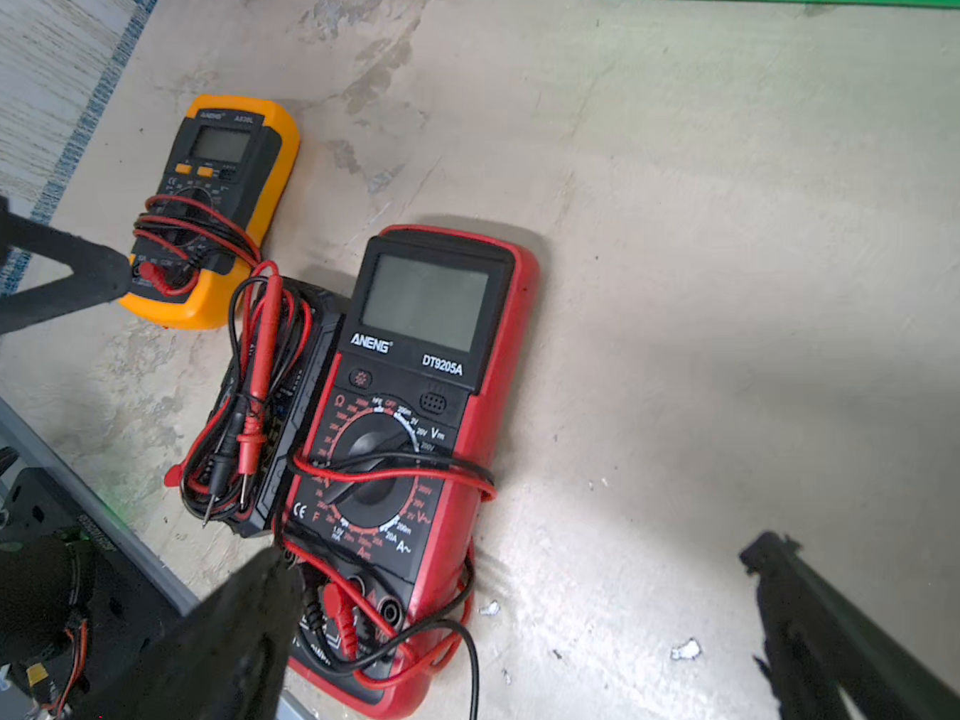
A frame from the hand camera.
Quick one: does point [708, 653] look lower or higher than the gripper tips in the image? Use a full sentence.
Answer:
In the image, point [708, 653] appears lower than the gripper tips.
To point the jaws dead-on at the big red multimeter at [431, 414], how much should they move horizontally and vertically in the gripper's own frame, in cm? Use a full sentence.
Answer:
To line the gripper up with the big red multimeter at [431, 414] in its own frame, it should move 4.0 centimetres to the left and 4.3 centimetres down.
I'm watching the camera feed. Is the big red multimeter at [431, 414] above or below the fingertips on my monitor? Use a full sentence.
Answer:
The big red multimeter at [431, 414] appears above the fingertips in the photo.
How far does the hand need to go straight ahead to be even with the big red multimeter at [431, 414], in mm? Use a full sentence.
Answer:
Ignoring sideways offset, the big red multimeter at [431, 414] is ahead of the fingertips along the gripper's pointing direction by 102 millimetres.
